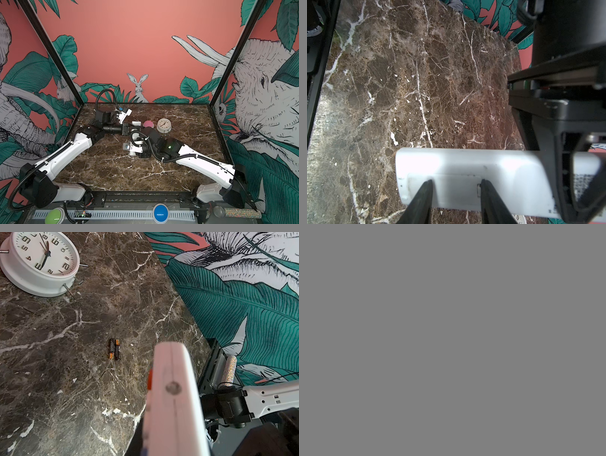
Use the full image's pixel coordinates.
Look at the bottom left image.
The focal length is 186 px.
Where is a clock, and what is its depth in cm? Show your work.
Pixel: (41, 256)
Edges: (14, 284), (66, 236)
Span in pixels = √((66 - 14)² + (284 - 236)²) = 71 px
Physical span ≈ 11.7 cm
Depth = focal length × physical span / span in pixels = 186 × 11.7 / 71 = 30.7 cm
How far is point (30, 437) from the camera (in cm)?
25.5
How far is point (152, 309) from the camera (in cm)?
54.5
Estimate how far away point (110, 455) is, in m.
0.325
